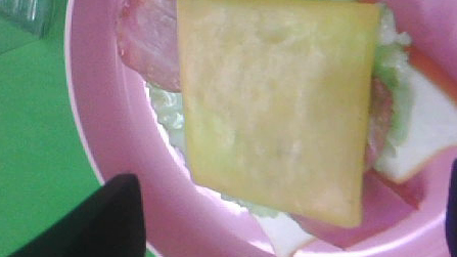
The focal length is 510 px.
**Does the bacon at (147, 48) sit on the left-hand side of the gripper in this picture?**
Yes.

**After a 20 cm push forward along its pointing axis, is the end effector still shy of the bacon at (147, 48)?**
No.

